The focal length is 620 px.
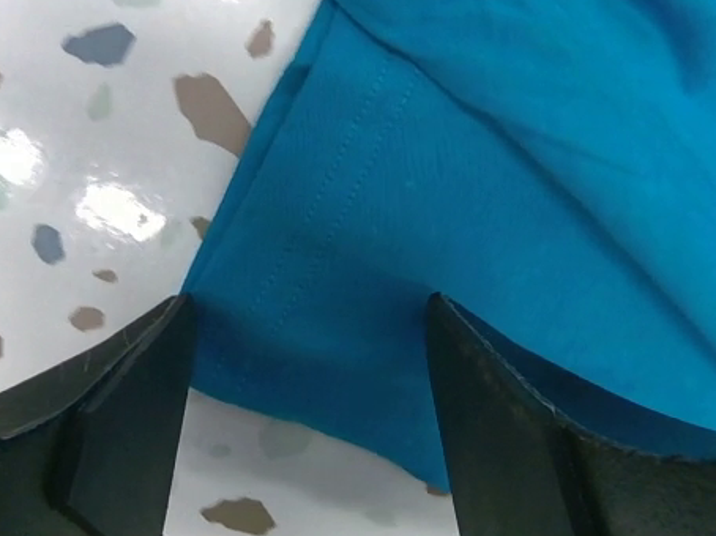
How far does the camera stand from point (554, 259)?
0.154 meters

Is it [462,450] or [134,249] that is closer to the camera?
[462,450]

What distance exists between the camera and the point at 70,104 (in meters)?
0.138

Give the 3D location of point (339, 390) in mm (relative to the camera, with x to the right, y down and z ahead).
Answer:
(-5, 31, 158)

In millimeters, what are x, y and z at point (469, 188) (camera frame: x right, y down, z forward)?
(26, -19, 147)

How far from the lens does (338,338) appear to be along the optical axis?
153 mm

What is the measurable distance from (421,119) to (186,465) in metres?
0.106

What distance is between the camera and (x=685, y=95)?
0.146 m

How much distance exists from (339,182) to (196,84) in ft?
0.132

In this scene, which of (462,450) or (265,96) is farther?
(265,96)

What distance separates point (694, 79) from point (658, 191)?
2.7 centimetres

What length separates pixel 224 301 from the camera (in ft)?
0.489

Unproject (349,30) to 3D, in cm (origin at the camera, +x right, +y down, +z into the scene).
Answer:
(-0.2, -5.3, 13.7)

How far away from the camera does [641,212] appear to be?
14.7 cm

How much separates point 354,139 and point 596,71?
0.187 feet

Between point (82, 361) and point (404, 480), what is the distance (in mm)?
97

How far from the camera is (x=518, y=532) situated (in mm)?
88

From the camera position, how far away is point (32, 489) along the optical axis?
0.210 ft

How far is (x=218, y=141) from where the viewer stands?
142 millimetres

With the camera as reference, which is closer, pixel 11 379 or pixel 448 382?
pixel 448 382

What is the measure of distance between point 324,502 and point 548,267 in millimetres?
84
